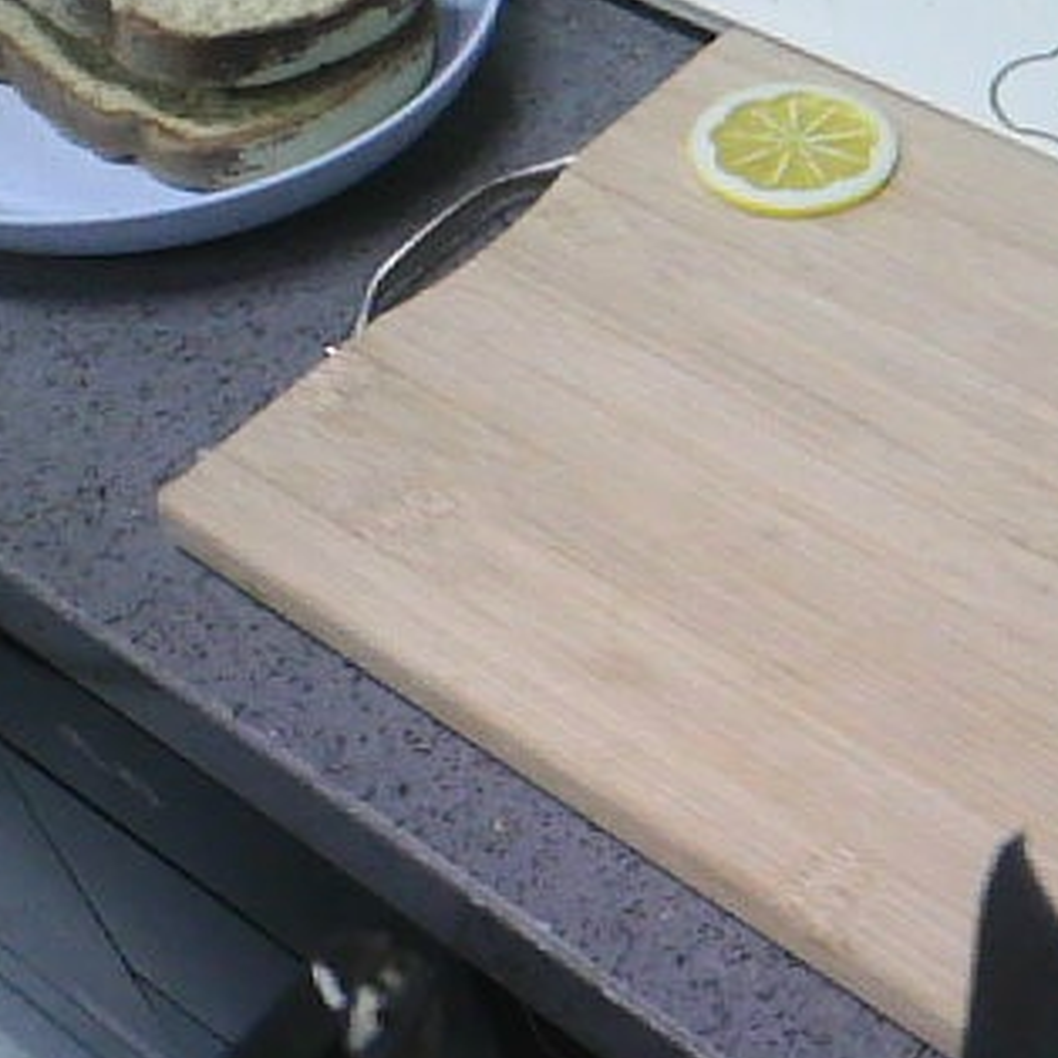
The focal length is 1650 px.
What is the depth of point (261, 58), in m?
0.455
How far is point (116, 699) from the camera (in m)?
0.407
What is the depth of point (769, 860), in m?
0.330
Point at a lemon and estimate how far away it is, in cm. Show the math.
Position in the image: (780, 146)
Edges: (689, 148), (897, 148)
Size in pixels = 897 - 689 = 208 px
Actual size ≈ 5.8 cm
Depth = focal length · actual size / size in pixels = 1650 · 5.8 / 208 = 46.0 cm
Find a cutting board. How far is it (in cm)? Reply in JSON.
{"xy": [928, 523], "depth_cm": 38.3}
